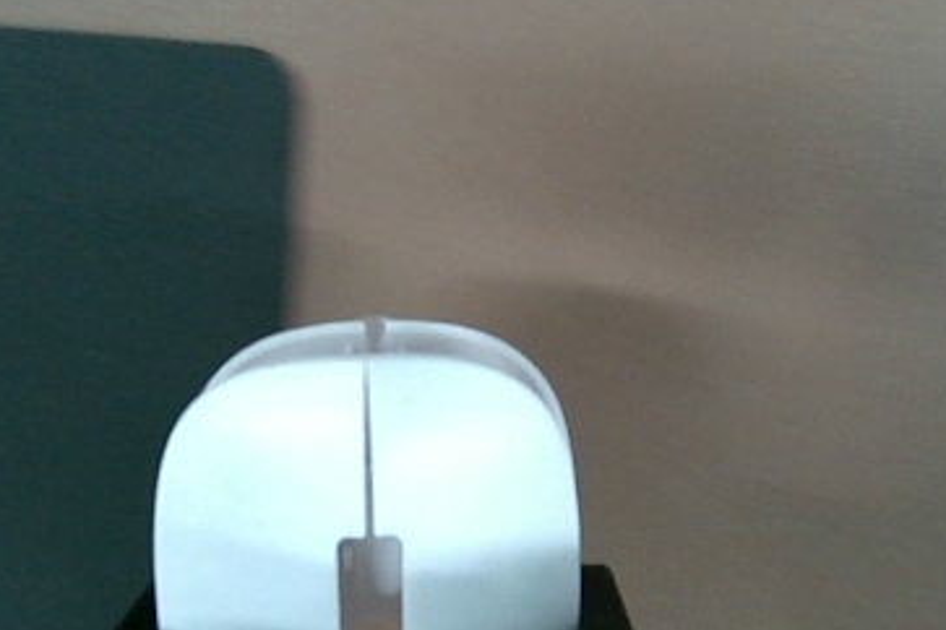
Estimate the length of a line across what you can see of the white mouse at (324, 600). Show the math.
Real size ≈ 5.9 cm
Edge pixels: (157, 600), (577, 600)
Apparent size = 577 − 157 = 420 px
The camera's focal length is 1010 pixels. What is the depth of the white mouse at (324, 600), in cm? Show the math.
Distance = focal length × real size / apparent size = 1010 × 5.9 / 420 = 14.2 cm
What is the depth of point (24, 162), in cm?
19.8
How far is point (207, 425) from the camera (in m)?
0.137
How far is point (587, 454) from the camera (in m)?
0.203
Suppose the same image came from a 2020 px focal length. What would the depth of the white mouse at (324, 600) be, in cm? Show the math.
Distance = focal length × real size / apparent size = 2020 × 5.9 / 420 = 28.4 cm
